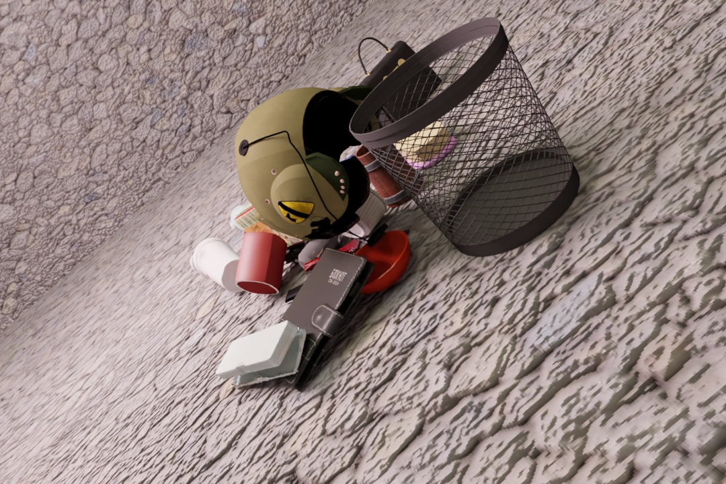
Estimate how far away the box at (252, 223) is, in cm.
118.8
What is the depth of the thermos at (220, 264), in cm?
136.4
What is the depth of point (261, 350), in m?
0.888
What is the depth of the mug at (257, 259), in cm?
116.8
